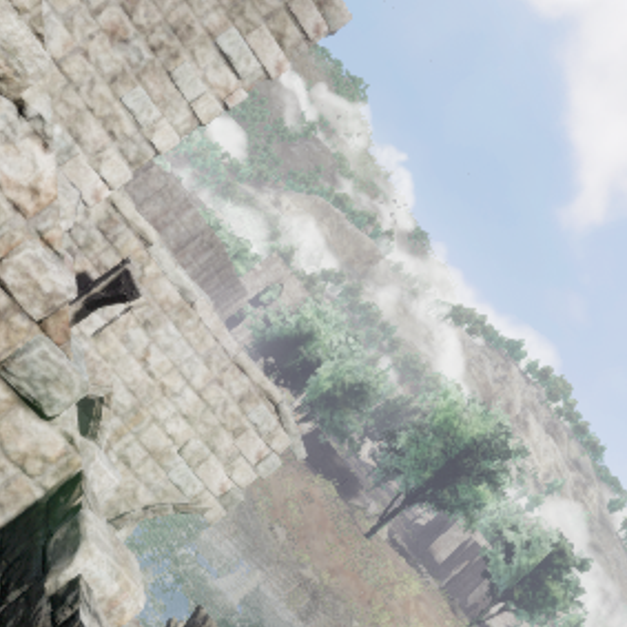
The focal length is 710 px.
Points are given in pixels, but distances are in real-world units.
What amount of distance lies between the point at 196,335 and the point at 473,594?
6302cm

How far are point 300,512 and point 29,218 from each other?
136ft

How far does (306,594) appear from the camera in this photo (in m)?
40.7

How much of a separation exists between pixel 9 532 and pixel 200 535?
2871cm

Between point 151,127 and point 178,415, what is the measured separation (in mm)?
5136

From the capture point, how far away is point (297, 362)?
5411 centimetres

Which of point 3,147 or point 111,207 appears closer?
point 3,147

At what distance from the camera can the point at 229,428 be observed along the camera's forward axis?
42.8ft

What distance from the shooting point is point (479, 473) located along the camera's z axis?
46.7 metres

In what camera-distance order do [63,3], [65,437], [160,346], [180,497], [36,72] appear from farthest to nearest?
[180,497] > [160,346] > [63,3] > [65,437] > [36,72]

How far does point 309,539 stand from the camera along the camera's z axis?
44.7 meters

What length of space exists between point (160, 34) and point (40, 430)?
20.3 feet

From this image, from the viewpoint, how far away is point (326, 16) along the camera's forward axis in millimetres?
10618

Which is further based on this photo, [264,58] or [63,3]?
[264,58]

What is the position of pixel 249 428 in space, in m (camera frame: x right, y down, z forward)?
(-1.18, 1.98, 13.13)

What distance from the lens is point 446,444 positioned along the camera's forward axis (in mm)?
48383

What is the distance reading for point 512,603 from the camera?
52.3m

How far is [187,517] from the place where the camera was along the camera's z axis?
3407 cm

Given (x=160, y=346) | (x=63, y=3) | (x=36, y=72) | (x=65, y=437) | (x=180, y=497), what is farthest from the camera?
(x=180, y=497)

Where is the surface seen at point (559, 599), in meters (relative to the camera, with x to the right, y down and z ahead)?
(16.42, 18.76, 50.79)

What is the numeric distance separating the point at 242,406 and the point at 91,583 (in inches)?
288

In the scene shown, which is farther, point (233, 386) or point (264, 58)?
point (233, 386)

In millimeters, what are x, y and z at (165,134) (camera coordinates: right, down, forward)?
(-2235, -2713, 10294)
